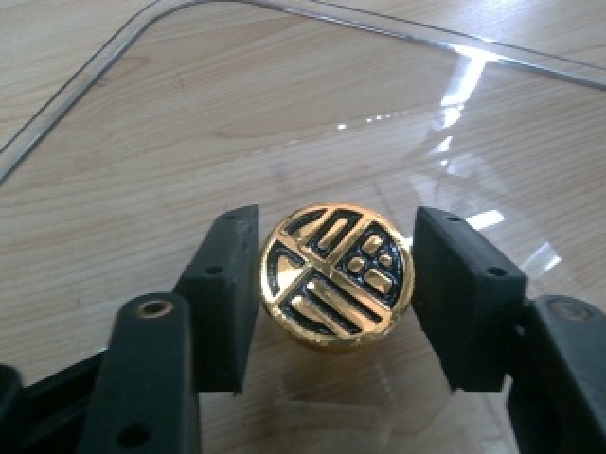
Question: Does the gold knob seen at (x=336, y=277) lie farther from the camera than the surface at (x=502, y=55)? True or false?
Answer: False.

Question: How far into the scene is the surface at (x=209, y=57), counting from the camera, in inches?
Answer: 7 inches.

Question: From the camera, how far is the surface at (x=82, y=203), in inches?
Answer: 5 inches.

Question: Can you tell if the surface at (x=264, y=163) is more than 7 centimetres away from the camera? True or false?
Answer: True.

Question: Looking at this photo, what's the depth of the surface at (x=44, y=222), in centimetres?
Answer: 13 centimetres.

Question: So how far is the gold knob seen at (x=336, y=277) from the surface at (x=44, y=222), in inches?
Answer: 4 inches.

